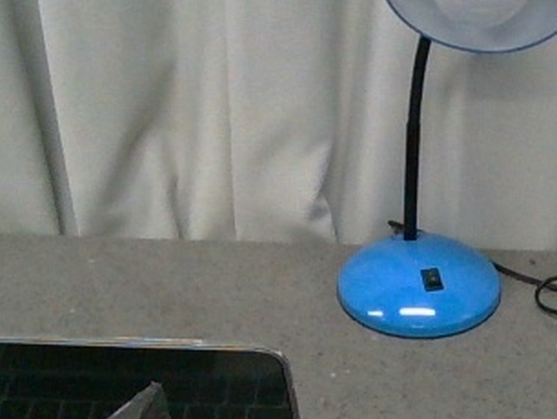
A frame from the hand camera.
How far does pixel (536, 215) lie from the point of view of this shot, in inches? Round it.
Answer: ~25 in
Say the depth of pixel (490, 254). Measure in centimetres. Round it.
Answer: ~66 cm
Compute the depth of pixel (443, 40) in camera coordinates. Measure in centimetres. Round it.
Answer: ~45 cm
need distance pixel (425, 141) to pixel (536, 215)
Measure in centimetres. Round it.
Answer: ~13 cm
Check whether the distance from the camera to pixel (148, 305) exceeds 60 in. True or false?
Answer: false
